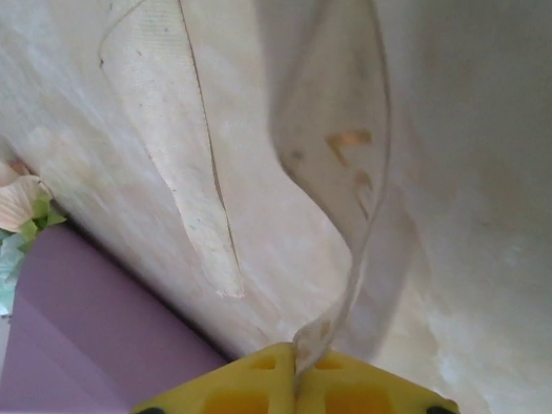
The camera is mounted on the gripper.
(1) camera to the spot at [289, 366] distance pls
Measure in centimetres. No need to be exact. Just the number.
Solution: 8
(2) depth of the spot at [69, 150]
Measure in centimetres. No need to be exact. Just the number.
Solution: 23
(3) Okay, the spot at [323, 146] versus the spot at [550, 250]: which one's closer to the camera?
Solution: spot at [550, 250]
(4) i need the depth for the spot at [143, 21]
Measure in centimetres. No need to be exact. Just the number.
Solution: 10
